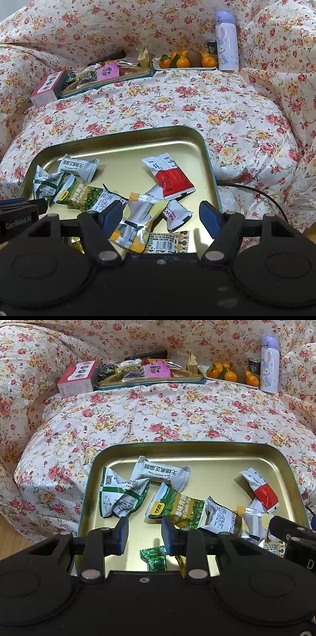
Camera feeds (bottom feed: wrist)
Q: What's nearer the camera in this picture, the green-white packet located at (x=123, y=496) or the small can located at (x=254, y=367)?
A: The green-white packet
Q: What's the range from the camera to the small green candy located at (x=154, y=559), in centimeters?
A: 18.6 cm
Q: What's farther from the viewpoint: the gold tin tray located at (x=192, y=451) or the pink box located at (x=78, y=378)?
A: The pink box
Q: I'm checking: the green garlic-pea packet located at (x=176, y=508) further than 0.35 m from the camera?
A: No
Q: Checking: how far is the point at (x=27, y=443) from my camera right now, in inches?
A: 14.2 in
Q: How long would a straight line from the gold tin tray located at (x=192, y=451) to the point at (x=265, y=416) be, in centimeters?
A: 25.6 cm
